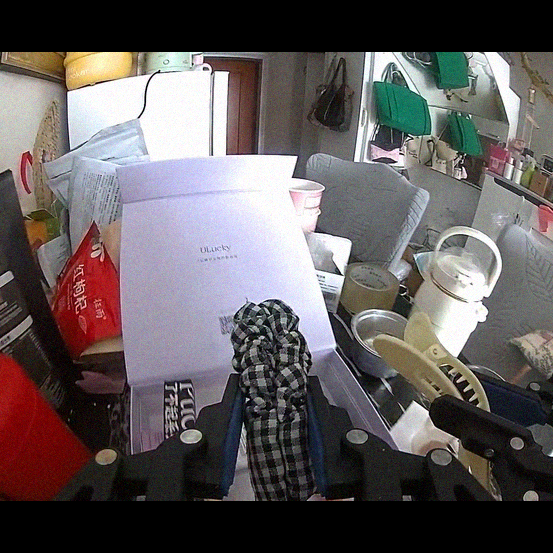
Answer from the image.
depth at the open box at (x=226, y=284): 30 centimeters
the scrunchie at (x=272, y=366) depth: 11 centimeters
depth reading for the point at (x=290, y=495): 9 centimeters
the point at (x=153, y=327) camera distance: 26 centimeters
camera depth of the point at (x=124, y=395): 28 centimeters
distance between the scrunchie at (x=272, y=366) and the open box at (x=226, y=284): 20 centimeters
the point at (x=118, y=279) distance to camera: 27 centimeters
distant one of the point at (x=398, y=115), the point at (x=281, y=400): The point at (x=398, y=115)
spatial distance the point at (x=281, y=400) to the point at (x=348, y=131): 210 centimeters
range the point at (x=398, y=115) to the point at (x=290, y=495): 190 centimeters
